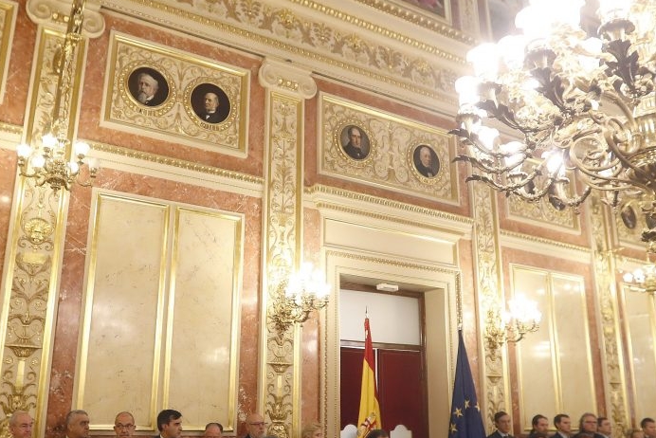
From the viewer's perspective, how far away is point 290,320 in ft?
21.3

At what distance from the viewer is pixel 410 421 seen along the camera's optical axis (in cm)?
771

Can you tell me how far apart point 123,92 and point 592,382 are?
7139mm

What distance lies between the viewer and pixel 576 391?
8.77m

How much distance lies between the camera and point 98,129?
602 cm

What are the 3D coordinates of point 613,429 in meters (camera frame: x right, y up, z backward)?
(3.84, -2.89, -9.00)

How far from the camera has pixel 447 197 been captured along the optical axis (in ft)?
27.5

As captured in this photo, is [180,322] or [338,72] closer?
[180,322]

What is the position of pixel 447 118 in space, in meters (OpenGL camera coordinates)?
(1.55, 1.33, -8.73)

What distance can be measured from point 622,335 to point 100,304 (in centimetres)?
759

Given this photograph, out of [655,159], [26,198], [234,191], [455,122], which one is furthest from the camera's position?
[455,122]

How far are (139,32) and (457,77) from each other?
4.45 meters

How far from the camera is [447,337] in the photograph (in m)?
7.74

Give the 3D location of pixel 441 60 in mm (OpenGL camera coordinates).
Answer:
(1465, 2100, -8769)

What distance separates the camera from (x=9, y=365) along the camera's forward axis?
5.03 metres

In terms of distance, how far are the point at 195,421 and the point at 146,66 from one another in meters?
3.59

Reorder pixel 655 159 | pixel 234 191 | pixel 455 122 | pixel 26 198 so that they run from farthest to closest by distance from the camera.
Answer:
1. pixel 455 122
2. pixel 234 191
3. pixel 26 198
4. pixel 655 159

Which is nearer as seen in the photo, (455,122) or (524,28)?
(524,28)

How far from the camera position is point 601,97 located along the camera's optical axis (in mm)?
4960

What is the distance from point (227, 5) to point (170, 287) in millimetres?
3334

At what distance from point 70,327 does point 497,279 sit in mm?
5357

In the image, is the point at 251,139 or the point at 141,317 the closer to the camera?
the point at 141,317

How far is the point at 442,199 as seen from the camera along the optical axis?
27.2ft
